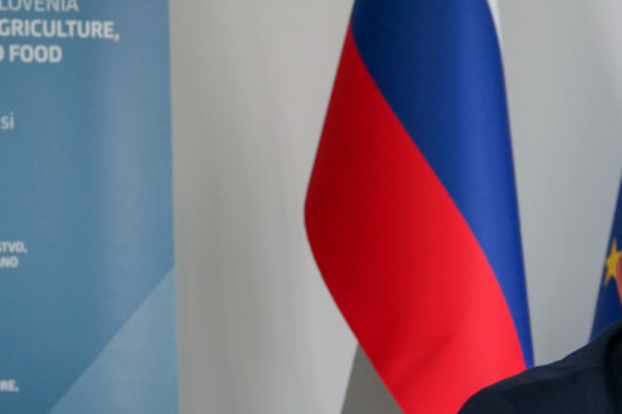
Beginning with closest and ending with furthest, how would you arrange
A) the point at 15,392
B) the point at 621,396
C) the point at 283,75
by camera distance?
the point at 621,396 < the point at 15,392 < the point at 283,75

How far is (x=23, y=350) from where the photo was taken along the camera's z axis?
2570mm

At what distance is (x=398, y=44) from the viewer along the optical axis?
9.19ft

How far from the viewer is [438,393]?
2.71 metres

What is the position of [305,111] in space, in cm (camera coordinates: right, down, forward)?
(-1, -26, 338)

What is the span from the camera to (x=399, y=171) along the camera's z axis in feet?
9.10

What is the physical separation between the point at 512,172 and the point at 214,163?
0.89 meters

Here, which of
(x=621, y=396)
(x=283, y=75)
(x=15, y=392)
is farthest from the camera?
(x=283, y=75)

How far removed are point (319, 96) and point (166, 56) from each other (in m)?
0.78

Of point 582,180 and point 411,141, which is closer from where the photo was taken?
point 411,141

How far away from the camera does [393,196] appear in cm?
277

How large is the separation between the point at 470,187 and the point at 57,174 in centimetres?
88

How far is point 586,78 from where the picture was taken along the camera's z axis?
136 inches

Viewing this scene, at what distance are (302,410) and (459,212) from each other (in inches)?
35.3

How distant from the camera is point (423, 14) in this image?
2.79 m

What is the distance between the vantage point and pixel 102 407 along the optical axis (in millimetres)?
2593

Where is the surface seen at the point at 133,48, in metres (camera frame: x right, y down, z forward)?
(-0.36, -0.33, 2.65)

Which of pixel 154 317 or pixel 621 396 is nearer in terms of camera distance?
pixel 621 396

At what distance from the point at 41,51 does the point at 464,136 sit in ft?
3.00

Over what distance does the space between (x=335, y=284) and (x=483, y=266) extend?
0.34 metres

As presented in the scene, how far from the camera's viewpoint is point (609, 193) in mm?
3470

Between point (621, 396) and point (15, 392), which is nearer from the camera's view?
point (621, 396)

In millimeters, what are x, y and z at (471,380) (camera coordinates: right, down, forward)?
(356, 384, 2711)
